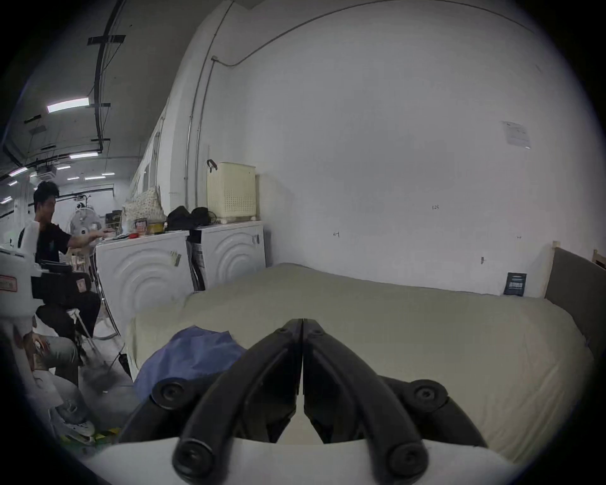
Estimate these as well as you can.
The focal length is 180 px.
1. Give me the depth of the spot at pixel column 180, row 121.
134.4 cm
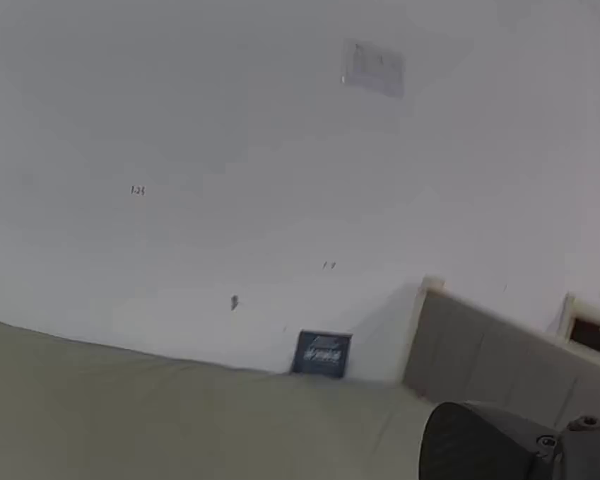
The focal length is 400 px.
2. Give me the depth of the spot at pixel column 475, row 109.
131.6 cm
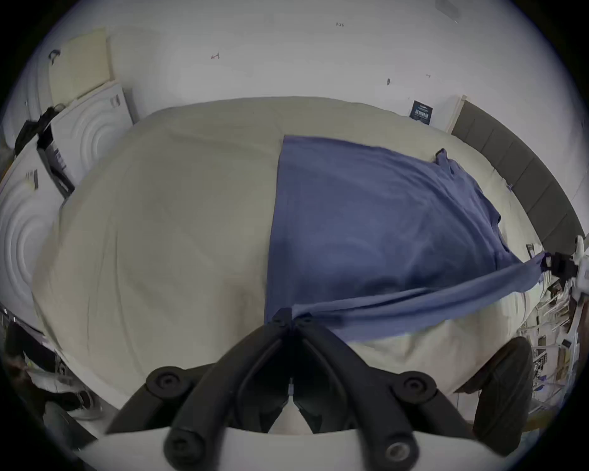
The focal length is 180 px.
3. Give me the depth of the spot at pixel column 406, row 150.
42.6 cm
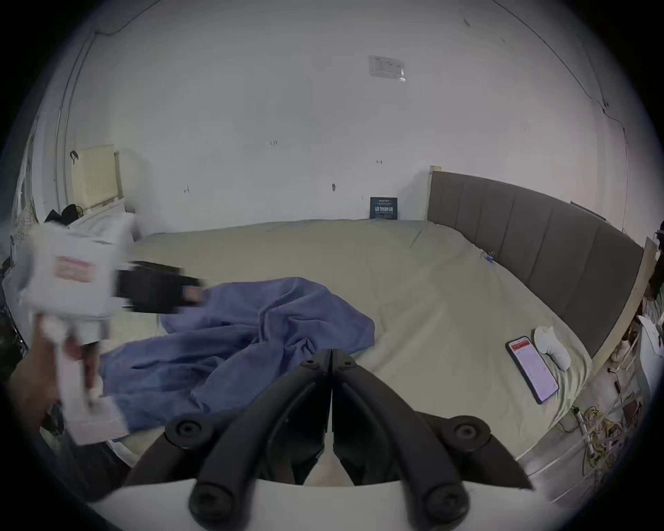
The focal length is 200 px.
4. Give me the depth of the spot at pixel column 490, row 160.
97.9 cm
